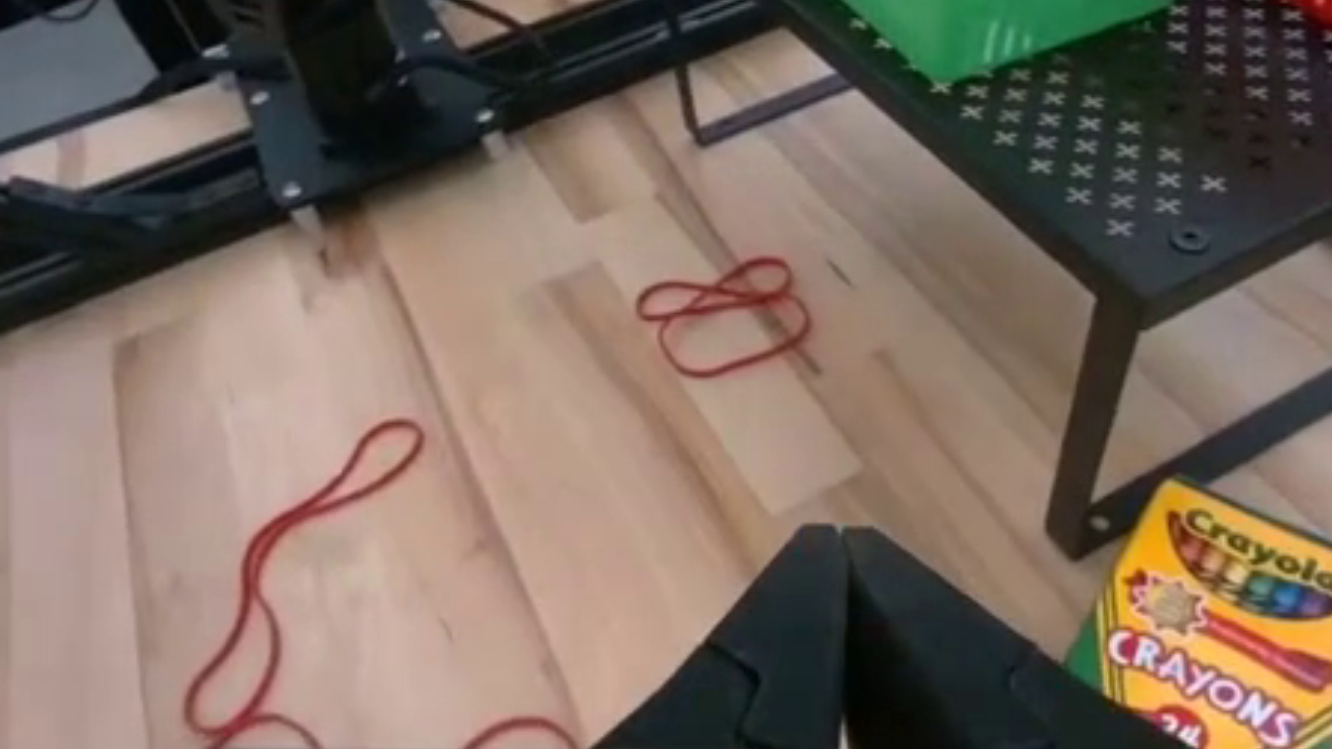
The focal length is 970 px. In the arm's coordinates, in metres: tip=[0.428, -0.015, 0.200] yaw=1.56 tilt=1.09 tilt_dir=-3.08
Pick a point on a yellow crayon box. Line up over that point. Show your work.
Yellow crayon box: at (1229, 631)
Spot straight below the gripper: below the image
Gap right in the image ≈ 0.106 m
Gap up in the image ≈ 0.080 m
Image right, in the arm's axes = (cos(yaw), sin(yaw)) = (cos(1.56), sin(1.56)) = (0.011, 1.000)
Image up, in the arm's axes = (-sin(yaw), cos(yaw)) = (-1.000, 0.011)
Move = gap right · image right + gap up · image up = 0.106 · (0.011, 1.000) + 0.080 · (-1.000, 0.011) = (-0.079, 0.107) m
New position = tip + move = (0.428, -0.015) + (-0.079, 0.107) = (0.349, 0.092) m
Distance to move = √((-0.079)² + 0.107²) = 0.133 m
Lined up to begin with (within 0.02 m)? 0.133 ≥ 0.02, so no
